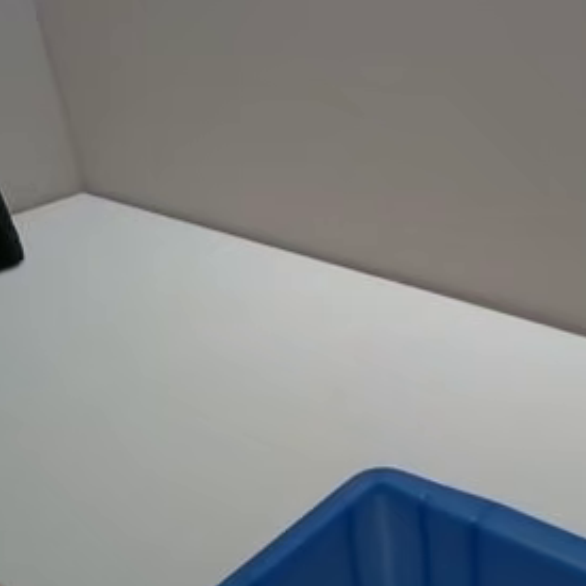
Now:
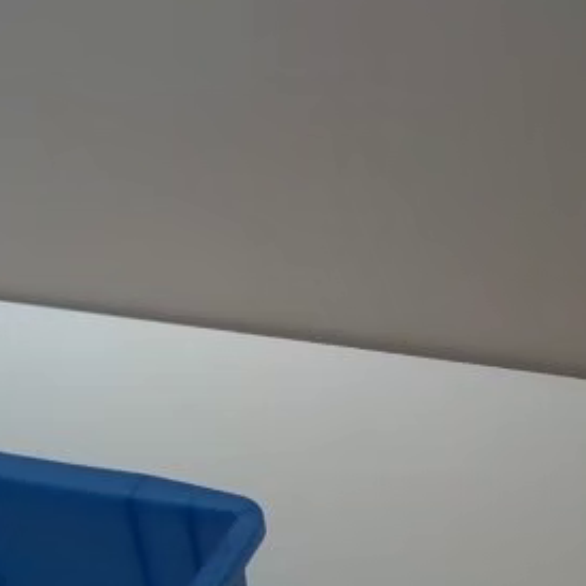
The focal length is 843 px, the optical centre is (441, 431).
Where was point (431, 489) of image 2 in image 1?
out of view
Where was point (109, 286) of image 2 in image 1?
[576, 297]
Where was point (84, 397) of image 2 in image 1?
[549, 421]
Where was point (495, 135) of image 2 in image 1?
out of view
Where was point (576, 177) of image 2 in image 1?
out of view
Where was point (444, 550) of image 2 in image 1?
out of view
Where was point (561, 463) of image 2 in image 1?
out of view
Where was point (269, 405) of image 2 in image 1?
out of view
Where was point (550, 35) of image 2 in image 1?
out of view
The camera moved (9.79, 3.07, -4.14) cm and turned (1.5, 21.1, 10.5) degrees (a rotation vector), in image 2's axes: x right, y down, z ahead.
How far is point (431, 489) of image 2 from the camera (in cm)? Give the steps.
In image 1: out of view, so can't triangulate
Estimated depth: about 42.9 cm
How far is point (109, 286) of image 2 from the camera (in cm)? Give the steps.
In image 1: (576, 297)
Lens distortion: small
Without the rotation = (576, 297) rotated by (-1.5, -21.1, -10.5) degrees = (238, 324)
Disparity in x = 238 - 109 = 129 px
Pixels from centre = 238 - 441 = -203 px
Depth = (focal length * move right - pixels from centre * move ahead) / disparity = (843 * 9.79 - (-203) * (-4.14)) / 129 = (8252.97 - 840.42) / 129 = 7412.55 / 129 = 57.5 cm
